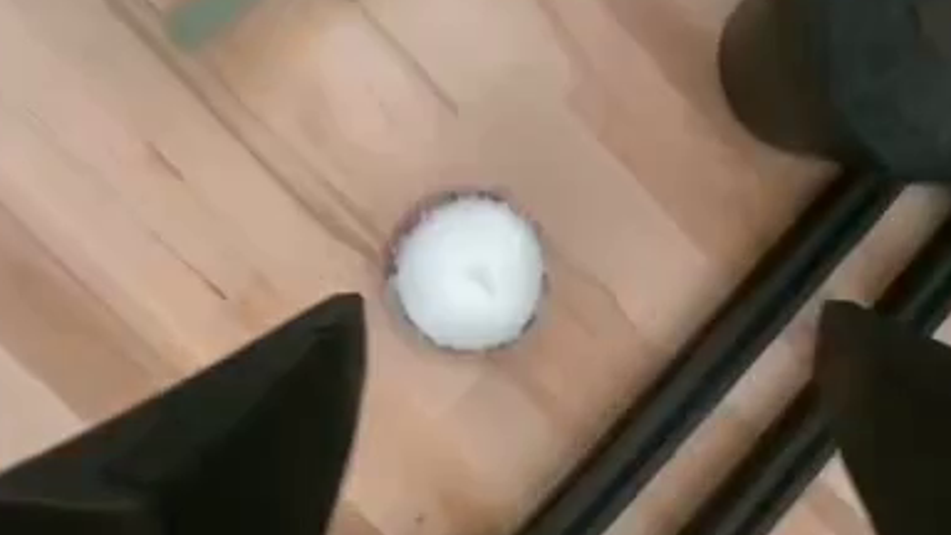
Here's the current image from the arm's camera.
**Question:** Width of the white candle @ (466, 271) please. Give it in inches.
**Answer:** 2.3in.

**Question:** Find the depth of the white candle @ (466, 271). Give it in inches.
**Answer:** 11.8in.

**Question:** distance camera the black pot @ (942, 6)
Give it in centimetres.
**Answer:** 25.0cm.

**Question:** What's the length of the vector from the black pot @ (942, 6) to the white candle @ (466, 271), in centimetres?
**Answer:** 18.1cm.

